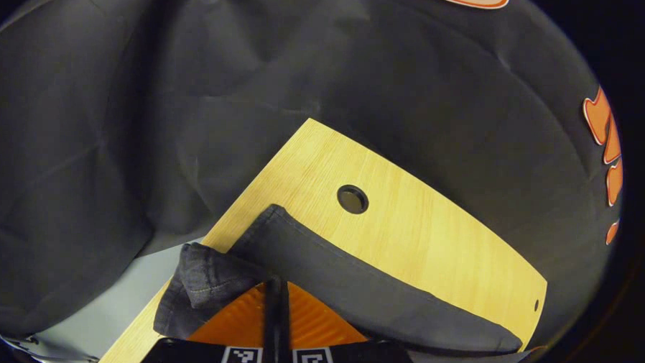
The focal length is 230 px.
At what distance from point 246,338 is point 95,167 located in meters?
0.596

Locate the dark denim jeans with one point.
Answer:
[364,287]

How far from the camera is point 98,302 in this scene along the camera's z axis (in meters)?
0.500

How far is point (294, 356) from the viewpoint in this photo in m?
0.059

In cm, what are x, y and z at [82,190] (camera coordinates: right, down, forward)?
(-58.5, 1.9, 33.3)

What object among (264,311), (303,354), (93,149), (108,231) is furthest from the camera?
(108,231)

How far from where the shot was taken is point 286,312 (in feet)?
0.325

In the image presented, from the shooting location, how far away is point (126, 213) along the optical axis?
53.3cm

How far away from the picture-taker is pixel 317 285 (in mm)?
223

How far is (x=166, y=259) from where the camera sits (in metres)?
0.786

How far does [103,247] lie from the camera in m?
0.481

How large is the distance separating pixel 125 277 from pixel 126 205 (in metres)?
0.487

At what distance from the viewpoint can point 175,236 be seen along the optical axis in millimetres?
798

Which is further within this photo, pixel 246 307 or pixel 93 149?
pixel 93 149

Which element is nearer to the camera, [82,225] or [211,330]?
[211,330]

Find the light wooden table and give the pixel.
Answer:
(429, 226)

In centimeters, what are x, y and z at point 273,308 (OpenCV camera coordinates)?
(-2.2, 7.5, 10.1)

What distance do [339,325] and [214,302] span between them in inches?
3.67
